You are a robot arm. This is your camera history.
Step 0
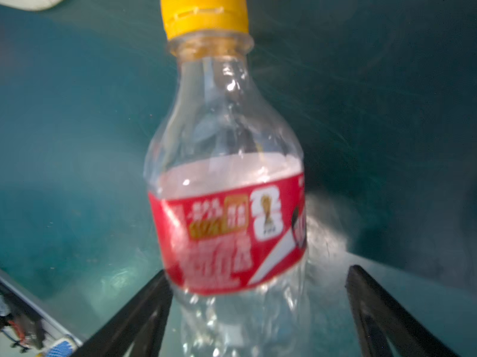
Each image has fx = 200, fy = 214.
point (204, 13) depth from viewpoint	62 mm
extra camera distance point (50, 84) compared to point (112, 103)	26 mm
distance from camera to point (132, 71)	133 mm
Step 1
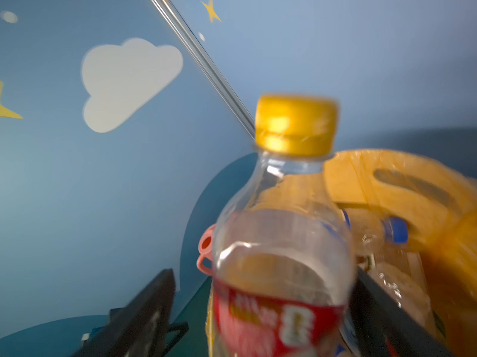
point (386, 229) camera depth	249 mm
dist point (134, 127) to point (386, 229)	615 mm
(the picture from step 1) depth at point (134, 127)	579 mm
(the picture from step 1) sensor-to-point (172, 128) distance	616 mm
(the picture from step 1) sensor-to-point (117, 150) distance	577 mm
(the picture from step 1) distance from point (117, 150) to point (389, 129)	645 mm
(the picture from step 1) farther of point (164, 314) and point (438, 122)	point (438, 122)
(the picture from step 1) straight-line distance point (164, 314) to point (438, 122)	373 mm
